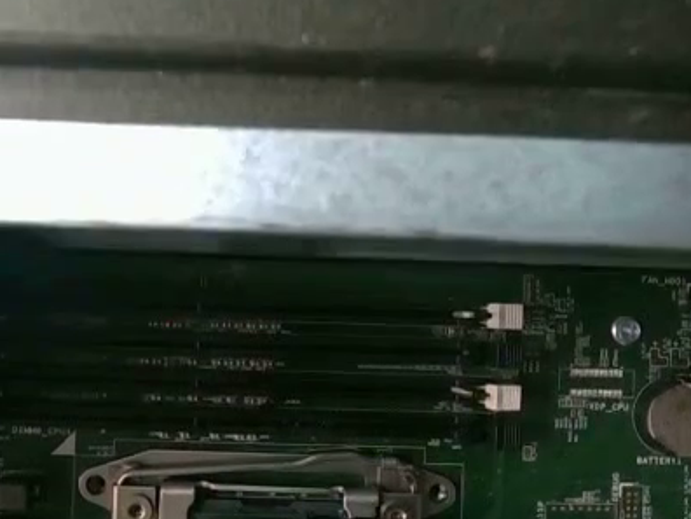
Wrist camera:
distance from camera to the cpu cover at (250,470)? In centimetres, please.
The cpu cover at (250,470) sits about 18.6 centimetres away.

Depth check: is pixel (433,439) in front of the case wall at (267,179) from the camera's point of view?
no

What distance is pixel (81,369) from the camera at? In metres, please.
I'd say 0.184 metres.

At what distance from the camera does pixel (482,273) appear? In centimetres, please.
19.6 centimetres, roughly.

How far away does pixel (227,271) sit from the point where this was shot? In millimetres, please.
The camera is 189 millimetres from pixel (227,271).

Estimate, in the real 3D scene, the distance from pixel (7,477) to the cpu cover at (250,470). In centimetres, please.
It's about 6.6 centimetres.

